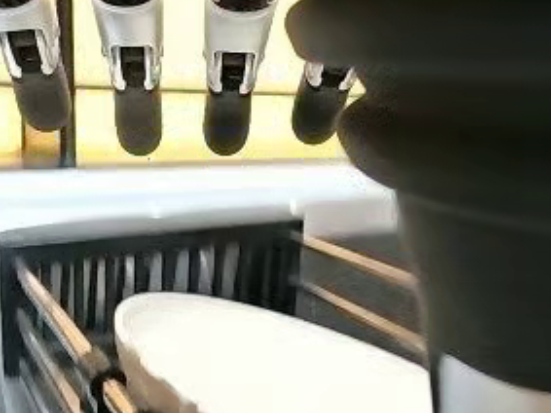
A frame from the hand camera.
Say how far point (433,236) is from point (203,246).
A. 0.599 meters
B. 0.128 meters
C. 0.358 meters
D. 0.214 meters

C

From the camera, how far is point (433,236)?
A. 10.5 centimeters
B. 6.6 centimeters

B

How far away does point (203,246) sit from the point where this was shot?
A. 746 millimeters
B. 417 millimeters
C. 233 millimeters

B

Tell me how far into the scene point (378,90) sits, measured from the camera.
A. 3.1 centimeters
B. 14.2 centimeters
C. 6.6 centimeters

C

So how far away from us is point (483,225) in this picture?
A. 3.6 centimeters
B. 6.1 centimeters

B

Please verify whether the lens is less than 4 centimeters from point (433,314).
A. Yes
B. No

B

